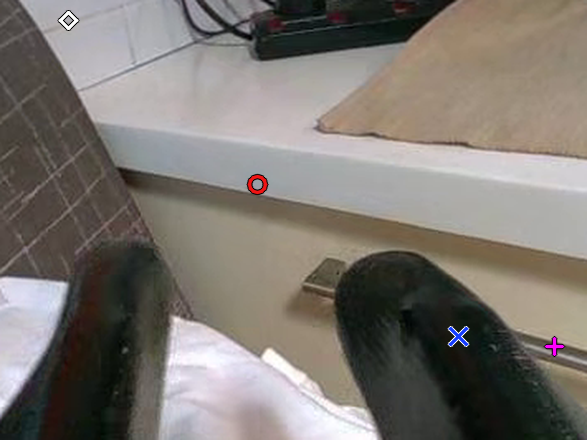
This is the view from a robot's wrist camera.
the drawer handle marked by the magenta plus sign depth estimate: 32.8 centimeters
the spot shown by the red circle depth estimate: 41.3 centimeters
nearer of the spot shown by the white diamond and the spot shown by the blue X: the spot shown by the blue X
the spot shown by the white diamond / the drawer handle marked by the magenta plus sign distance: 42.3 centimeters
